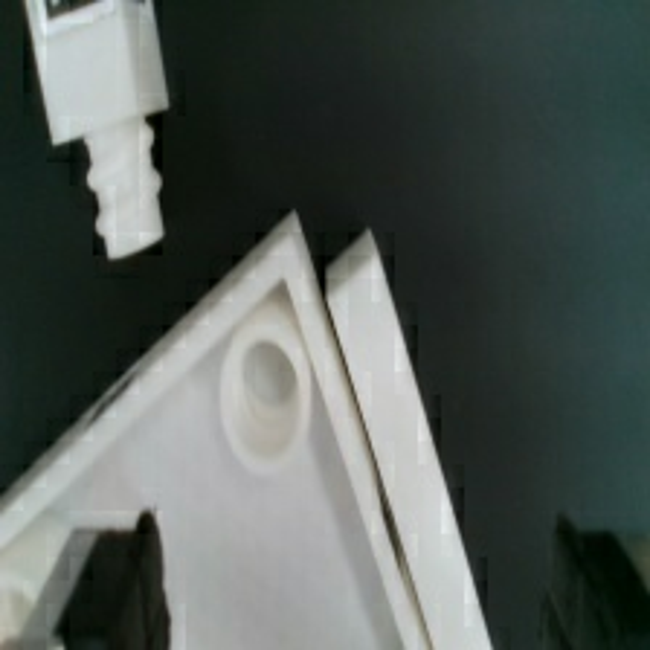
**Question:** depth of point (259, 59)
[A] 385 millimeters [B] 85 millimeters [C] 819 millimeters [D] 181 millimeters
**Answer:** D

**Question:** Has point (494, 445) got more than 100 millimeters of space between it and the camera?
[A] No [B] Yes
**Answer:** B

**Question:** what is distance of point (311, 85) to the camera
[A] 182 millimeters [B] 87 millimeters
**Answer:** A

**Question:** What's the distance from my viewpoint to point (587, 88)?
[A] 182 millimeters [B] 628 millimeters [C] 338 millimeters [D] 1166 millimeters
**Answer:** A

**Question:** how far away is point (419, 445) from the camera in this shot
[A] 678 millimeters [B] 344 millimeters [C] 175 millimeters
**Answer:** C

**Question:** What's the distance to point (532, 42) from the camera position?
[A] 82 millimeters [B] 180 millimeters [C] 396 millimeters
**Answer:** B

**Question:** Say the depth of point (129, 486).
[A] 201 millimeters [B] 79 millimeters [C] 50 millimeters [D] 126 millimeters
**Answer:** A

